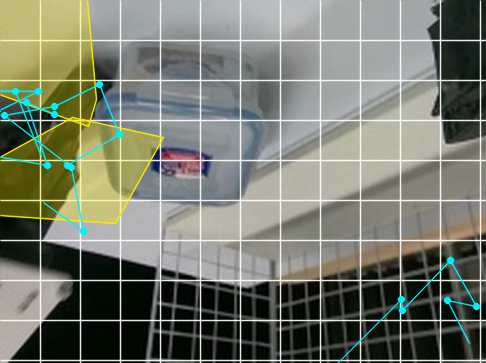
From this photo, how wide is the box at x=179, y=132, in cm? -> The box at x=179, y=132 is roughly 9.1 centimetres across.
